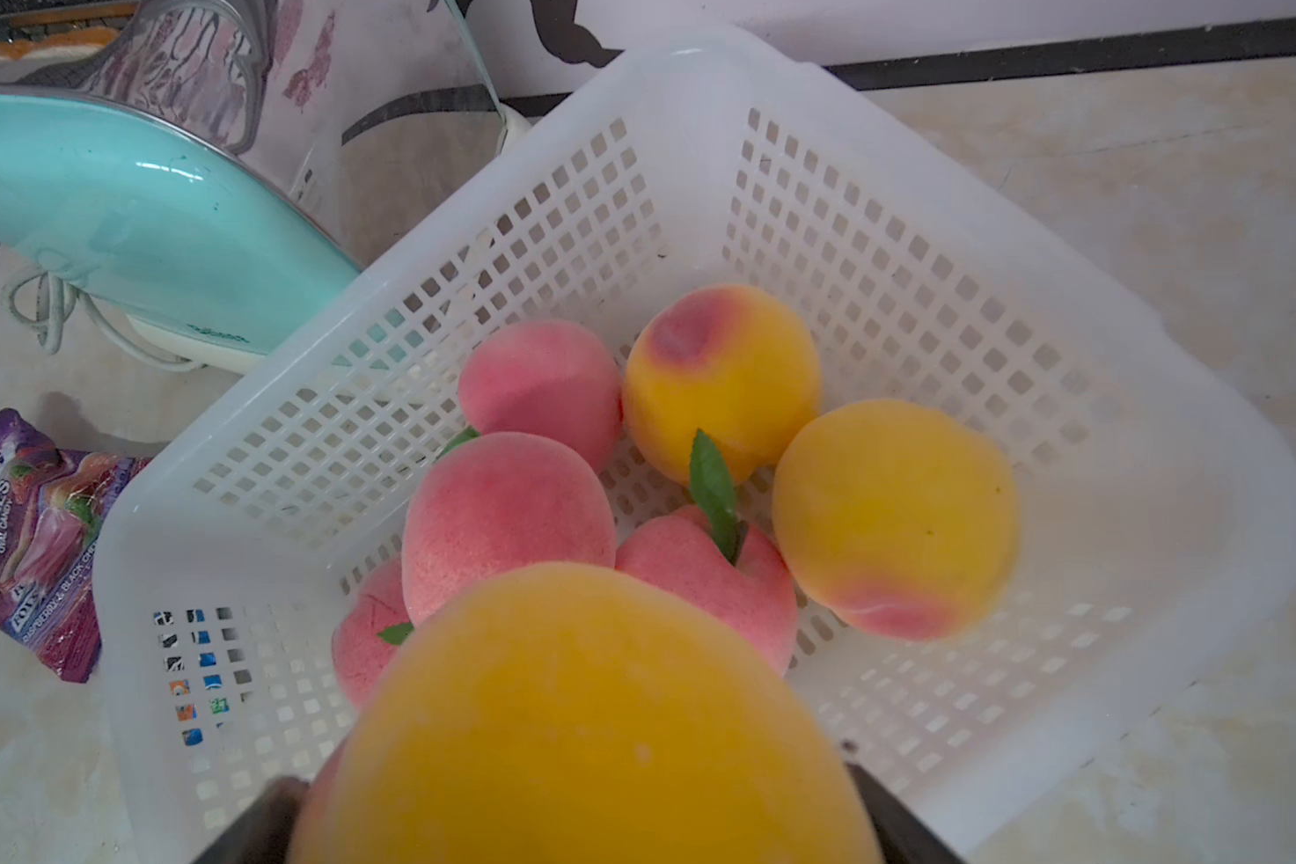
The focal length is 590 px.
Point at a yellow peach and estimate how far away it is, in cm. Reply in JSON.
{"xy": [893, 486], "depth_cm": 19.2}
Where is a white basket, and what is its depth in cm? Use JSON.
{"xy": [711, 167], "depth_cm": 27.2}
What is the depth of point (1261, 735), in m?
0.21
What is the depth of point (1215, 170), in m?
0.27
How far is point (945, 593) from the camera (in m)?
0.20
